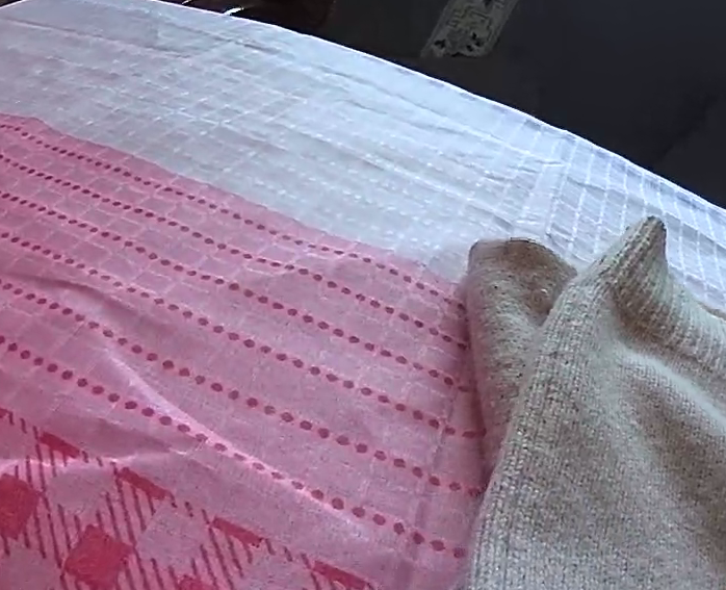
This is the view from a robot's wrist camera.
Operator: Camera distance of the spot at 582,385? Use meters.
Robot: It's roughly 0.157 m from the lens.
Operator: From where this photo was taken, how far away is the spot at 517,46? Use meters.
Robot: Estimated at 1.095 m.
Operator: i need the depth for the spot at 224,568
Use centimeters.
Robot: The spot at 224,568 sits about 12.6 cm away.
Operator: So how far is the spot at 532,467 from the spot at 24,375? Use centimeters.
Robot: Best guess: 13.2 cm.
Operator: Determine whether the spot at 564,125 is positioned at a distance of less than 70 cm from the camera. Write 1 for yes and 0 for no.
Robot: 0
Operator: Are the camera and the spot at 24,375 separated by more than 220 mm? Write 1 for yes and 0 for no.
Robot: 0
